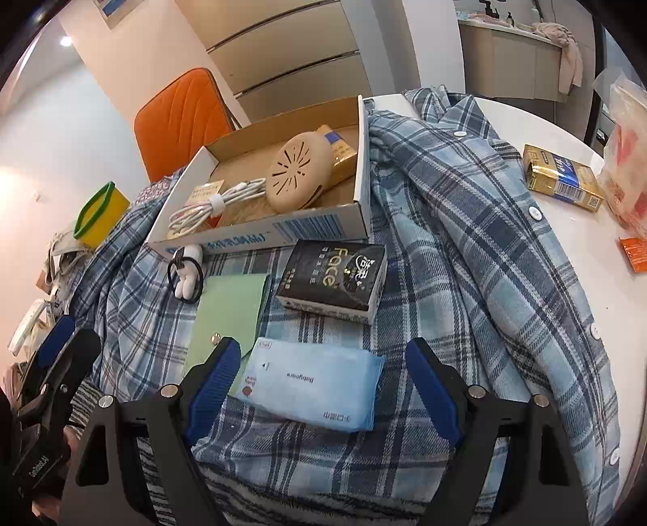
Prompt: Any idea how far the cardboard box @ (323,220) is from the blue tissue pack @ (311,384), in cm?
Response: Best guess: 10.6 centimetres.

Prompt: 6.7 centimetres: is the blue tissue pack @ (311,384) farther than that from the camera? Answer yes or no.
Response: Yes.

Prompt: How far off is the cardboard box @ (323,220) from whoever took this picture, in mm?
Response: 168 millimetres, roughly.

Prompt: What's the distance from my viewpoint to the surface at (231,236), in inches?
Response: It's about 7.7 inches away.

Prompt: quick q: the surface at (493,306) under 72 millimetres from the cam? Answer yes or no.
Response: No.

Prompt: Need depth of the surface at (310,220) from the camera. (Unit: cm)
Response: 16.9 centimetres from the camera.

